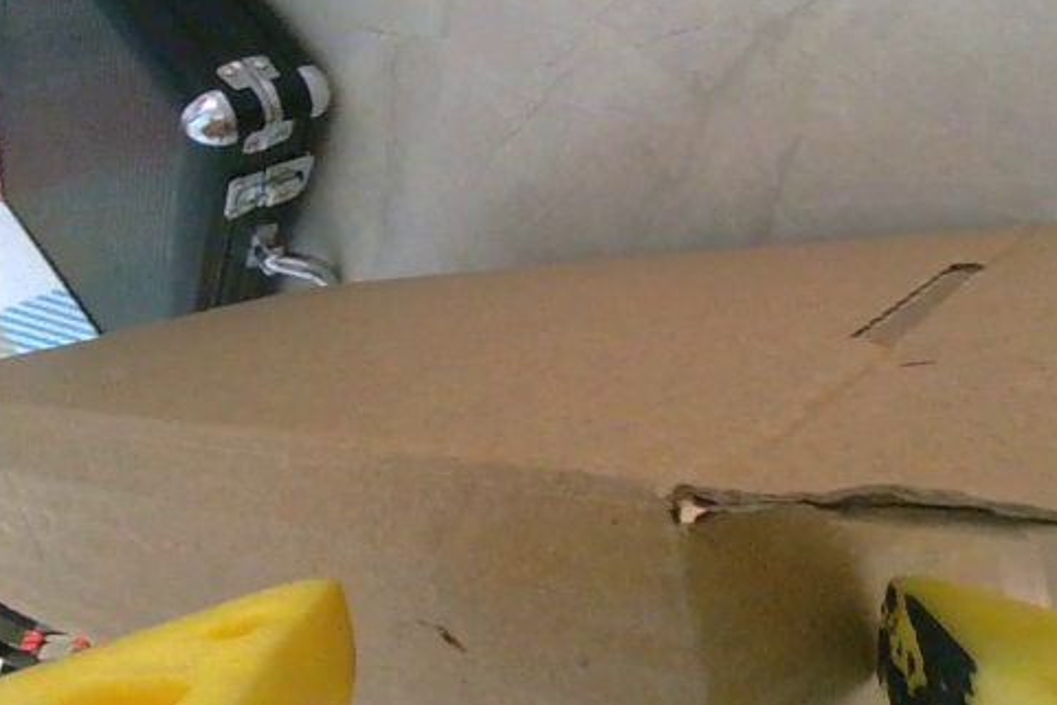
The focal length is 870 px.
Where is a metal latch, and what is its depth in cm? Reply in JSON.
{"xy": [269, 187], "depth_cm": 38.3}
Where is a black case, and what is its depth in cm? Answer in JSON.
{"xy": [157, 97], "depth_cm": 34.1}
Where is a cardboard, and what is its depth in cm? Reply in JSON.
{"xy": [612, 499], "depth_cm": 8.2}
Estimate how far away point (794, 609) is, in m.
0.091
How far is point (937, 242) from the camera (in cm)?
20.2
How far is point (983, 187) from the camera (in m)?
0.210
